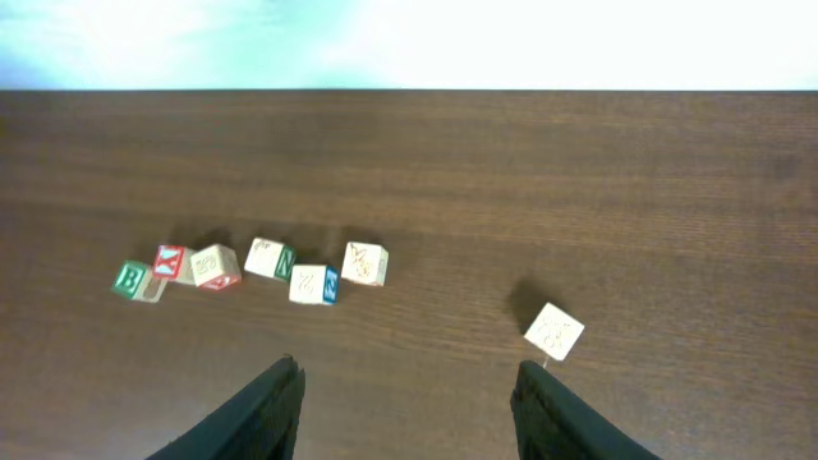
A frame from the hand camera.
Distance from the fingertips to the pale cube located at <364, 256>: 25.4 centimeters.
Aligning the TCP with the pale block located at <555, 331> requires a shift to the right.
To be level with the pale block located at <555, 331>, the gripper must still advance 17.1 centimeters.
